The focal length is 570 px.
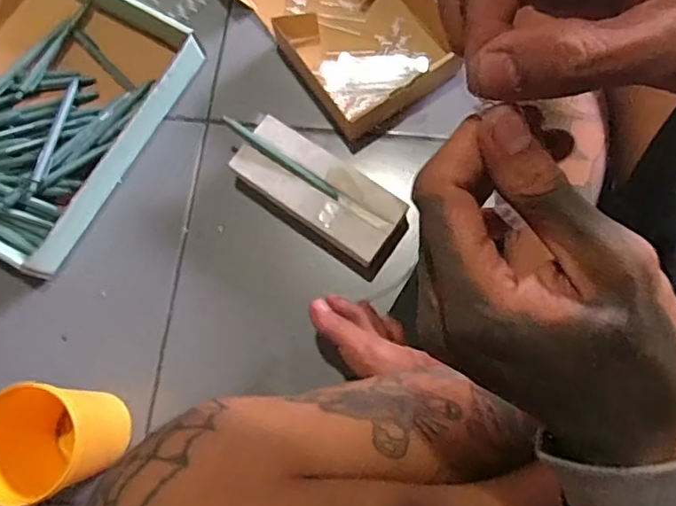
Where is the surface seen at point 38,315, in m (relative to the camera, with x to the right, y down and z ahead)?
(-0.308, 0.063, 0.608)

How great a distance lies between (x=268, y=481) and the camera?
0.853 feet

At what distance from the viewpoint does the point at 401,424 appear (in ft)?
1.038

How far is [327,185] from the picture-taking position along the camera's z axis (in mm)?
577

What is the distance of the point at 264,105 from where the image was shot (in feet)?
2.152

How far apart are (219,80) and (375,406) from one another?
0.469 m

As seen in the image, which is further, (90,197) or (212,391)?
(90,197)

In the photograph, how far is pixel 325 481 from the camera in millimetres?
275

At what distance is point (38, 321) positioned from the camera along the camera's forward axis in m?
0.607

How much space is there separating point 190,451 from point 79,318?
41.5cm

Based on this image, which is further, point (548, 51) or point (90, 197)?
point (90, 197)

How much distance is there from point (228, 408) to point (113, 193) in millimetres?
407

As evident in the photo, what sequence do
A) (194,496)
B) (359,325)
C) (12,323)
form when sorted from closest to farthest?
(194,496), (359,325), (12,323)

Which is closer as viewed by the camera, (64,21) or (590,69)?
(590,69)

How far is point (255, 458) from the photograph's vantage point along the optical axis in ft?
0.878

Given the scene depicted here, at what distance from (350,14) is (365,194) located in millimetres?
239

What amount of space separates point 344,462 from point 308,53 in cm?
49.0

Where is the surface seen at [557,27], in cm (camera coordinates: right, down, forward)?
(6.6, -6.8, 16.5)

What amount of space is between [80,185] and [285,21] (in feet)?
0.931

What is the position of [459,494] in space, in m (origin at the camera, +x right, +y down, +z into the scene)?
(0.065, 0.128, 0.315)

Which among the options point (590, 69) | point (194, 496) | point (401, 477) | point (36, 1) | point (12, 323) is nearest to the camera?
point (590, 69)

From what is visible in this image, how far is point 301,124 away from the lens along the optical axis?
64.8cm

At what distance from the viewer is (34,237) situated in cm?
60.6
